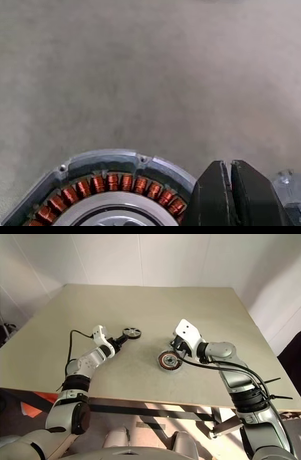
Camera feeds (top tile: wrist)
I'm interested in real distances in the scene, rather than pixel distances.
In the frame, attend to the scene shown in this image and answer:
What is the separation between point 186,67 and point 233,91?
0.031 meters

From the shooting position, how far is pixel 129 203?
162 millimetres

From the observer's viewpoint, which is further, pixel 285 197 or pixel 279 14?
pixel 279 14

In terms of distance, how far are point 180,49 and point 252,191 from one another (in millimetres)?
170

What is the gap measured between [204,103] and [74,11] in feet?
0.299

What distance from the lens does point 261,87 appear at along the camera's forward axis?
244mm

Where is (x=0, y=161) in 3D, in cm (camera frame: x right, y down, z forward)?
(-6.4, 2.1, 17.6)

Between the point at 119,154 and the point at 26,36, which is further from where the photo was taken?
the point at 26,36

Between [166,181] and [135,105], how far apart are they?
52 millimetres

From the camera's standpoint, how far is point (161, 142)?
0.675 feet

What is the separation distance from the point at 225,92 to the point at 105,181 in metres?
0.099

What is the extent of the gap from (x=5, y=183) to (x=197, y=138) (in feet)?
0.317

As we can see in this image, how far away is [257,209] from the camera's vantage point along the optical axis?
75 mm

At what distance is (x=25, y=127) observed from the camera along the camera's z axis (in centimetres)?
18.7

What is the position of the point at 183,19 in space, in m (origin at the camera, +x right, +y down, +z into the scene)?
(0.021, -0.060, 0.255)

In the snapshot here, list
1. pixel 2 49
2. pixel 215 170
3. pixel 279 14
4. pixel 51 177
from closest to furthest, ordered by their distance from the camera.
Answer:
pixel 215 170 → pixel 51 177 → pixel 2 49 → pixel 279 14

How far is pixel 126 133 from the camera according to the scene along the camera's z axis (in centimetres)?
20.2

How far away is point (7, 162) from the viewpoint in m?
0.177

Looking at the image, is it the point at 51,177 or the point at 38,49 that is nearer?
the point at 51,177

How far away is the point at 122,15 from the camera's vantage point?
0.794 ft

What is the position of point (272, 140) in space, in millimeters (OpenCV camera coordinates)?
(70, 16, 224)

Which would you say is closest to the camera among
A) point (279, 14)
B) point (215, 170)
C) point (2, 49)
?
point (215, 170)

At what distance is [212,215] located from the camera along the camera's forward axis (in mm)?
75
